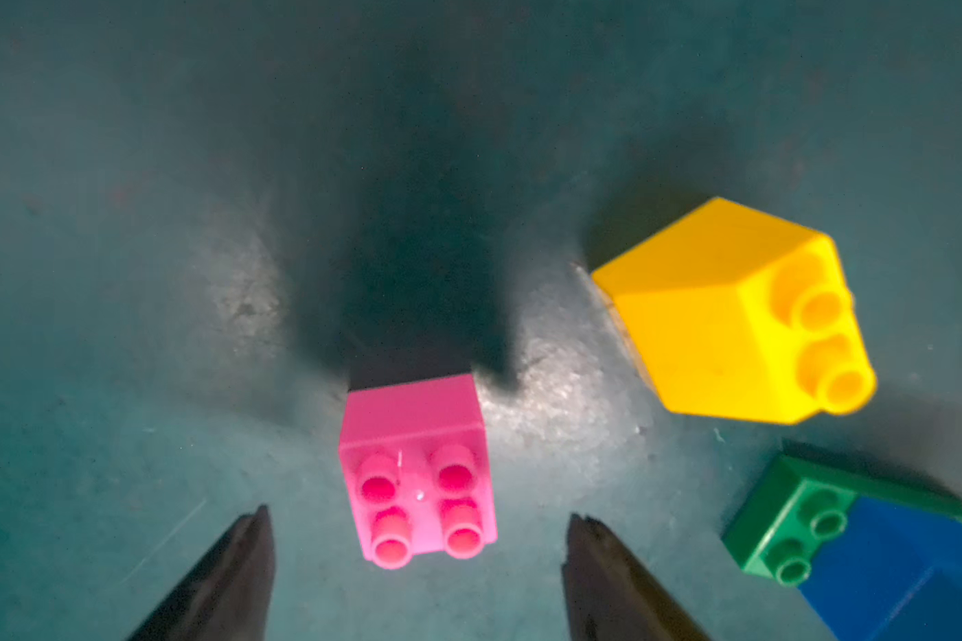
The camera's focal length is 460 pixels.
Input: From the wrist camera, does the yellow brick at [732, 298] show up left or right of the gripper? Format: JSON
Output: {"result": "right"}
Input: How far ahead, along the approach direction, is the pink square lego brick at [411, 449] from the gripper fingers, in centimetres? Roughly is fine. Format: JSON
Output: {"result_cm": 1}
